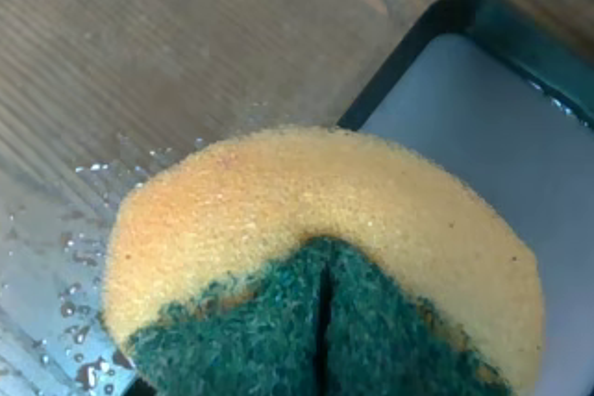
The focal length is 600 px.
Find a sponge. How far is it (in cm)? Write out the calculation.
Pixel: (324, 308)
Endpoints: (132, 355), (516, 236)
Size in the image = √((516 - 132)² + (355 - 236)²) = 402 px
Physical size ≈ 5.3 cm
Distance from the camera = focal length × physical size / size in the image = 600 × 5.3 / 402 = 7.9 cm
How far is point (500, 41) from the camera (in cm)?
30.5
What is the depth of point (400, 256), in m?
0.075
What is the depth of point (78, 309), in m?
0.316
